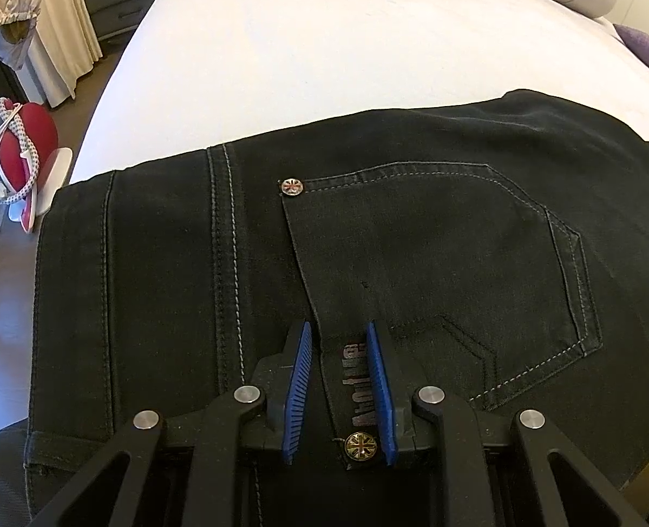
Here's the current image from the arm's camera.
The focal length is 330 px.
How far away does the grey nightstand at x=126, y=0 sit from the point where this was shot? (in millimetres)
Approx. 1061 millimetres.
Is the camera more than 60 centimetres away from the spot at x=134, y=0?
Yes.
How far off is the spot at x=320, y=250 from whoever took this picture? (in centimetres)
Approx. 15.7 centimetres.
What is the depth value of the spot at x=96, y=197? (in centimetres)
Approx. 16.2 centimetres.
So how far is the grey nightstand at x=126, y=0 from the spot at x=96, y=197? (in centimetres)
Approx. 176.7 centimetres.
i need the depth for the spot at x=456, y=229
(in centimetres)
Approx. 16.4 centimetres.
